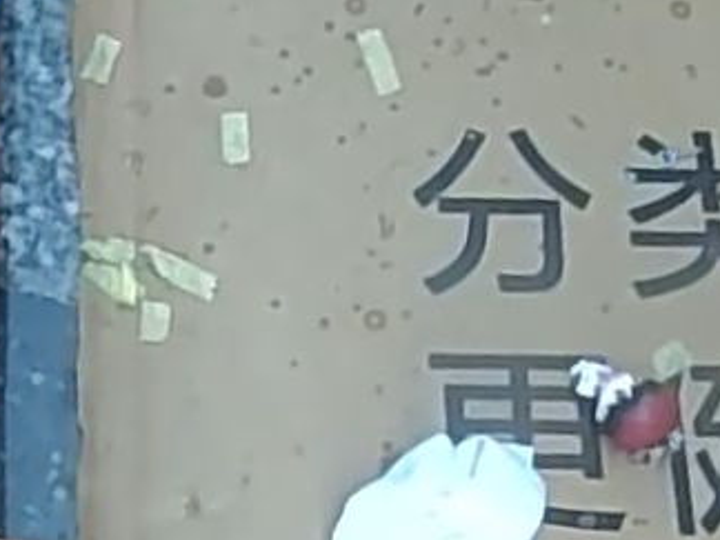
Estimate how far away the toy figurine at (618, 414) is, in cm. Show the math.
Edge pixels: (569, 389), (680, 389)
True span: about 2.9 cm
Apparent span = 680 - 569 = 111 px
Focal length: about 1450 px
Depth = focal length * true span / apparent span = 1450 * 2.9 / 111 = 37.9 cm
